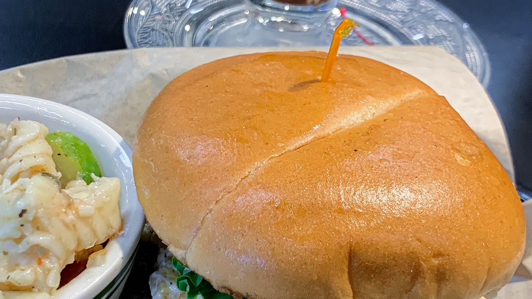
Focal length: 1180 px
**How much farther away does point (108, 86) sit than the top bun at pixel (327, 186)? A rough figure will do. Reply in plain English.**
Along the optical axis, point (108, 86) lies beyond the top bun at pixel (327, 186) by 11cm.

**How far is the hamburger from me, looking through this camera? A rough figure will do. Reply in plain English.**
In this image, the depth of the hamburger is roughly 33cm.

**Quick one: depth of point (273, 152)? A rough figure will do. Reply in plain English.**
The range from the camera to point (273, 152) is 35cm.

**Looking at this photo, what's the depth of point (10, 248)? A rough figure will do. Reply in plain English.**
The range from the camera to point (10, 248) is 33cm.

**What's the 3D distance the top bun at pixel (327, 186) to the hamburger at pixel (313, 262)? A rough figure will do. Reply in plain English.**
The distance of the top bun at pixel (327, 186) from the hamburger at pixel (313, 262) is about 2cm.

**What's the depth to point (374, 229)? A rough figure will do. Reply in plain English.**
The range from the camera to point (374, 229) is 33cm.

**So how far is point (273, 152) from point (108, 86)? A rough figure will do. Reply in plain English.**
Point (108, 86) lies at a distance from point (273, 152) of about 11cm.

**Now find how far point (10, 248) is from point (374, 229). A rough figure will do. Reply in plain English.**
In the real scene, point (374, 229) and point (10, 248) are separated by 10cm, point to point.

